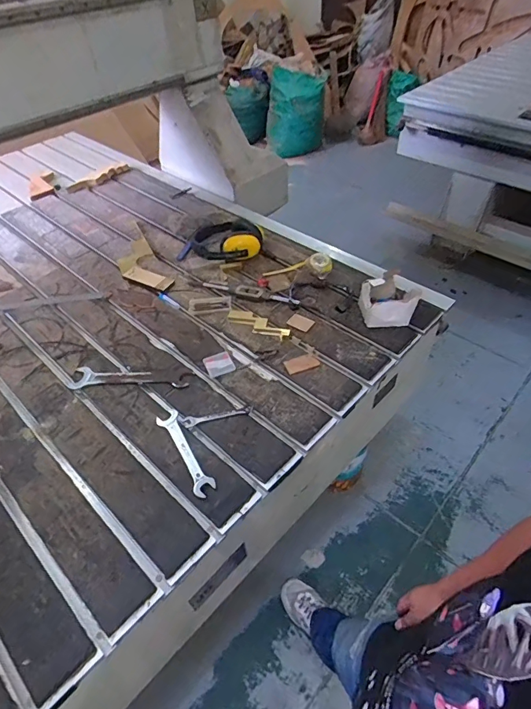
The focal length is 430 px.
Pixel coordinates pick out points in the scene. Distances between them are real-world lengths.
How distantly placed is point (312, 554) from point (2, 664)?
0.930 meters

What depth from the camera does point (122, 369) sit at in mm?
915

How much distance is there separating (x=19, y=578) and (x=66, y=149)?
1.639 metres

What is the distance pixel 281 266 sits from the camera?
1143mm

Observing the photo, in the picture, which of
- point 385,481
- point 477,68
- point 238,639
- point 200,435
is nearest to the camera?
point 200,435

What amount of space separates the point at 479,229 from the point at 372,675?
6.908 feet

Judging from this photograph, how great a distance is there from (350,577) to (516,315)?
1357 millimetres

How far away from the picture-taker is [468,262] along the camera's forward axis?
7.133ft

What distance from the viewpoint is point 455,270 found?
2.226m

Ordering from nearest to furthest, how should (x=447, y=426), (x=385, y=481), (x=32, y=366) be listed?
(x=32, y=366), (x=385, y=481), (x=447, y=426)

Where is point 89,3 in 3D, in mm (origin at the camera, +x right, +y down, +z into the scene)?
(-393, -784, 965)

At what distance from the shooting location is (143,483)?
722 millimetres

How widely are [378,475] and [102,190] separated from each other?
136.0 centimetres

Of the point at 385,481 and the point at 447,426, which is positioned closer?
the point at 385,481

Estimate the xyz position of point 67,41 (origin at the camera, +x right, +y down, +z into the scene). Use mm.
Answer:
(-454, -718, 991)

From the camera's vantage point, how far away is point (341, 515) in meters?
1.393

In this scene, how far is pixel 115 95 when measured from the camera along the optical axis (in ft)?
3.729

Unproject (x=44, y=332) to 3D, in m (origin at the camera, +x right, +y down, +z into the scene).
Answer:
(-0.510, -0.050, 0.997)

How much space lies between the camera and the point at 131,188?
4.845 feet

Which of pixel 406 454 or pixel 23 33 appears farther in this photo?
pixel 406 454

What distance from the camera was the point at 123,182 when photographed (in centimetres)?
152.0

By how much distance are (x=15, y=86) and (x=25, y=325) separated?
549mm

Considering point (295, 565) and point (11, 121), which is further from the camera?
point (295, 565)
